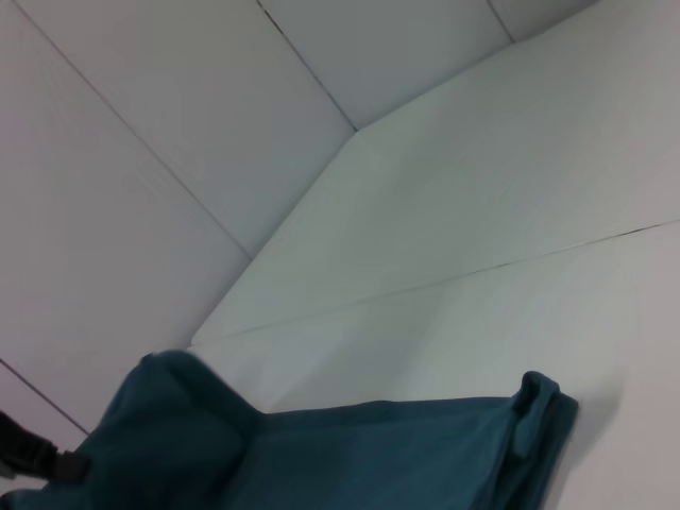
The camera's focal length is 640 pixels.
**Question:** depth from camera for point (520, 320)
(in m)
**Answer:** 0.475 m

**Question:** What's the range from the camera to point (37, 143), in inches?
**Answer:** 35.9 in

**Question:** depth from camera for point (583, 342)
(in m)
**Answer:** 0.412 m

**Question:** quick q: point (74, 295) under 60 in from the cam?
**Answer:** Yes

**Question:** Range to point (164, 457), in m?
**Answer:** 0.507 m

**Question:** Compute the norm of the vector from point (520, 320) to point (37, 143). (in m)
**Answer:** 0.739 m

